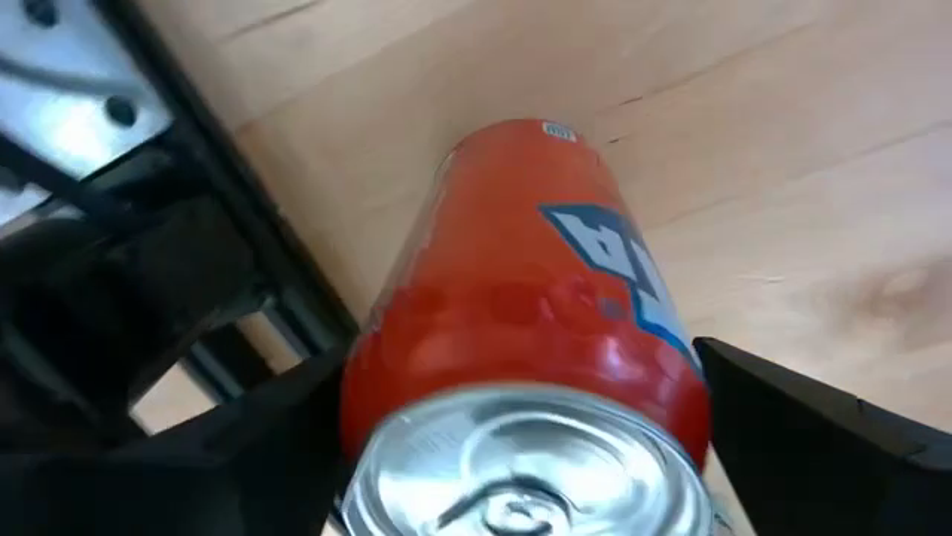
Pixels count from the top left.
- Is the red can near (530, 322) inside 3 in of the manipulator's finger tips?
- yes
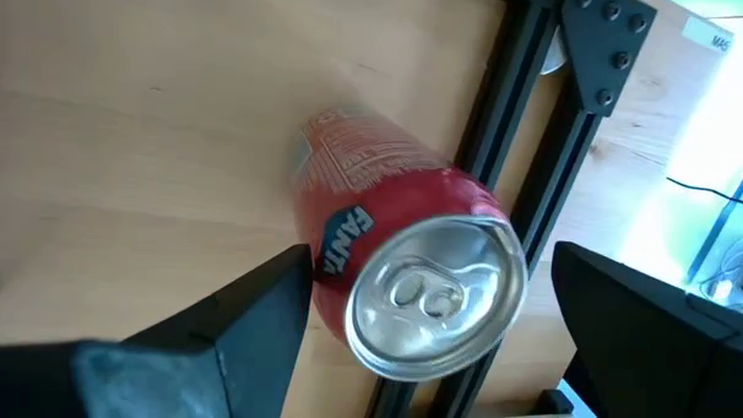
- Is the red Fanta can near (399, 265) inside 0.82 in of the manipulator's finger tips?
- yes
